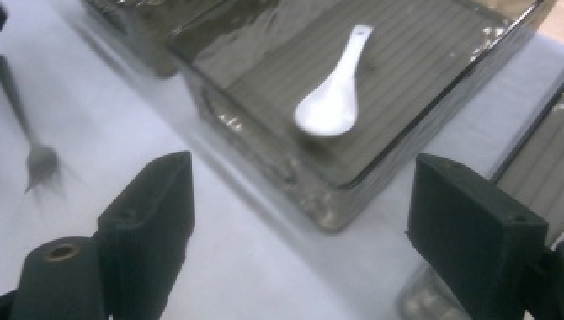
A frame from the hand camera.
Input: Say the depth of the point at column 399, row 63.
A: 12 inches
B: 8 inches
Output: A
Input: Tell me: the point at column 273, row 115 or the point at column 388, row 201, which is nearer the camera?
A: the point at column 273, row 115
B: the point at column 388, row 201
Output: B
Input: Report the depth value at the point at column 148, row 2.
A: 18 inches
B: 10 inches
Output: B
